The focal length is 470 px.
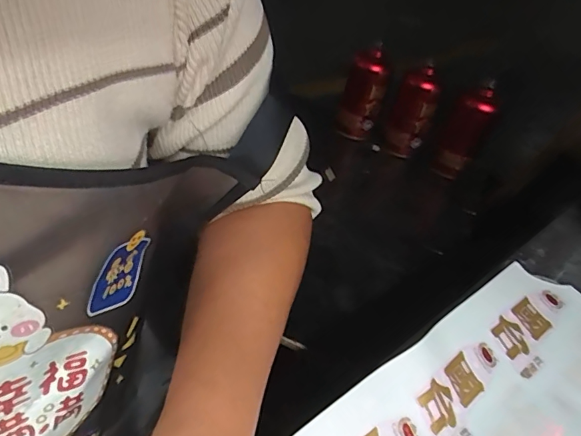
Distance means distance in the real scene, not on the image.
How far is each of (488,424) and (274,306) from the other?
0.179 metres

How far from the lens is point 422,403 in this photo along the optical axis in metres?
0.312

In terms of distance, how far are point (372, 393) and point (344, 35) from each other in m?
0.814

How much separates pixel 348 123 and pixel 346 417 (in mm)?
777

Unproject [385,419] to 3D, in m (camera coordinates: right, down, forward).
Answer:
(0.060, 0.128, 0.297)

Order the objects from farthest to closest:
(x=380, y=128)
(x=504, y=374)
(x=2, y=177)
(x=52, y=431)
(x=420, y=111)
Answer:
(x=380, y=128), (x=420, y=111), (x=504, y=374), (x=52, y=431), (x=2, y=177)

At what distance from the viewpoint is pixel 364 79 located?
0.918 meters

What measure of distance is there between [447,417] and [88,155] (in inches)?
10.95

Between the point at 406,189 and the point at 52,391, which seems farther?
the point at 406,189

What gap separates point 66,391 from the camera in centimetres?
22.8

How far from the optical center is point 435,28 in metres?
0.836

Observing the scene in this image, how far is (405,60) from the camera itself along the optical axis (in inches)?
35.25

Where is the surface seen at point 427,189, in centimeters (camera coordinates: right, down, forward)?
(26.8, -5.5, 91.3)

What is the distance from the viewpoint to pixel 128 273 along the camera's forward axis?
23.4 centimetres

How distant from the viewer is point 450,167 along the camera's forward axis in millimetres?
920

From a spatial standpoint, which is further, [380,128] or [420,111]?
[380,128]

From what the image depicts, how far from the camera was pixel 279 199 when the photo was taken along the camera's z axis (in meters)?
0.318

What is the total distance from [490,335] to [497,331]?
0.012 metres

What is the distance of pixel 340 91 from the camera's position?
3.199 feet

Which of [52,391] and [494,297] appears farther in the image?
[494,297]

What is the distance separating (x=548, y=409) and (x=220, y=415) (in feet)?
0.879

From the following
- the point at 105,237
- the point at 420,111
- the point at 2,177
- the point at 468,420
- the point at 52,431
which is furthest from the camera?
the point at 420,111

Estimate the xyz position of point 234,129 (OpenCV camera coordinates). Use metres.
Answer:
(-0.033, -0.052, 0.271)
